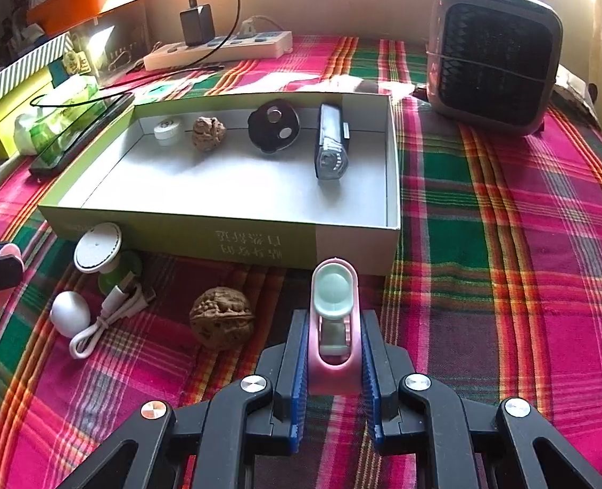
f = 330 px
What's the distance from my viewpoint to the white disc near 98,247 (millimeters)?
The camera is 157 mm from the white disc near 98,247.

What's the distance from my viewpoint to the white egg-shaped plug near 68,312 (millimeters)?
The camera is 143 mm from the white egg-shaped plug near 68,312.

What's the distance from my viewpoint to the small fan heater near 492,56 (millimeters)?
The camera is 201 mm from the small fan heater near 492,56.

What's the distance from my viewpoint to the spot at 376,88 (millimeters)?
The camera is 316 mm from the spot at 376,88.

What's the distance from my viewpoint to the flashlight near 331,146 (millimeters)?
The camera is 199 mm from the flashlight near 331,146.

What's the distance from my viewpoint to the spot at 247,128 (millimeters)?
The camera is 272 mm from the spot at 247,128.

